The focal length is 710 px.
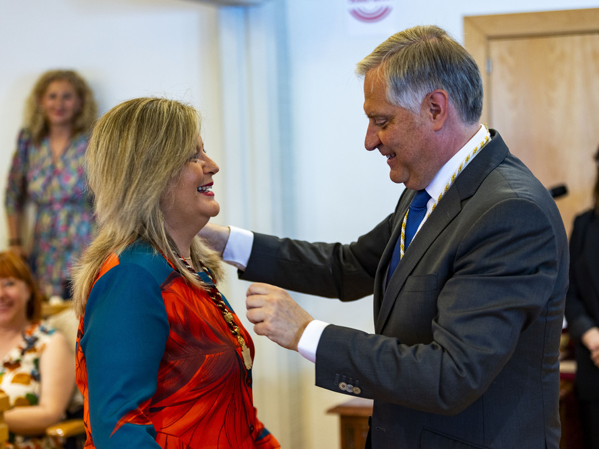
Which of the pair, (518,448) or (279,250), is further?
(279,250)

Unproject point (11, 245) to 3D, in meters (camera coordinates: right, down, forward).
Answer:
(-1.86, 0.13, 4.55)

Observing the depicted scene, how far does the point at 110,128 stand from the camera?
154 cm

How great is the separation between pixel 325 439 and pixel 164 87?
7.18ft

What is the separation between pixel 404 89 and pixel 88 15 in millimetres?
3316

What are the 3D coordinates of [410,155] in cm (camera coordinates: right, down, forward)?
(27, -17, 171)

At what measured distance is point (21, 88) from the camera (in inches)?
186

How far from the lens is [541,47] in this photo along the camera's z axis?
360cm

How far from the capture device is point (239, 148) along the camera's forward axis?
3702 mm

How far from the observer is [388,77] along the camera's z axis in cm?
167

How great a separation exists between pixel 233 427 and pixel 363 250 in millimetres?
775

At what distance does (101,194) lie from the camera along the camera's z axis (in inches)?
61.6

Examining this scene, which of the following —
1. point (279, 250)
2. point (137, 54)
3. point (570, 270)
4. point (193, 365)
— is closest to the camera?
point (193, 365)

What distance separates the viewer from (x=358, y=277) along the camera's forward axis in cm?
219

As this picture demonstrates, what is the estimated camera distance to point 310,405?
12.8ft

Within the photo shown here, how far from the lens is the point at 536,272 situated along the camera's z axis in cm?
147

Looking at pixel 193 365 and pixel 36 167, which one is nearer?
pixel 193 365

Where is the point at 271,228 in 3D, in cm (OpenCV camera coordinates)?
(-14, 2, 369)

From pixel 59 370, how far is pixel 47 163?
5.94ft

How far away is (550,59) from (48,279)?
10.5 ft

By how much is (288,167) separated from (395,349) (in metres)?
2.38

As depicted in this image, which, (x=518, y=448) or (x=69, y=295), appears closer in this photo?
(x=518, y=448)

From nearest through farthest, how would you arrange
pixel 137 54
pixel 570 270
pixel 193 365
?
pixel 193 365
pixel 570 270
pixel 137 54
